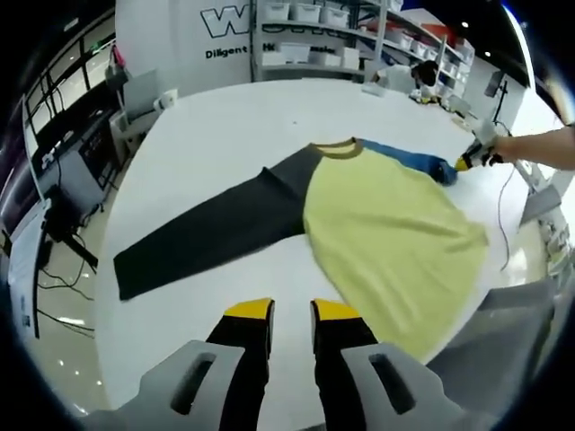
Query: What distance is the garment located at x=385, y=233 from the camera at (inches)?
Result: 10.8 inches.
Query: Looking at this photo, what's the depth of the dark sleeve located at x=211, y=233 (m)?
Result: 0.255 metres.
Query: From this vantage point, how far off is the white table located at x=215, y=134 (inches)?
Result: 17.4 inches.
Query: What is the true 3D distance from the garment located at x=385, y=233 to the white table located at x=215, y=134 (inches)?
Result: 18.0 inches.
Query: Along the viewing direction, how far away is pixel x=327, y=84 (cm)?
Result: 83.8 centimetres.
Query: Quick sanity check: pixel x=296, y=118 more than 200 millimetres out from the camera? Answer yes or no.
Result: Yes.
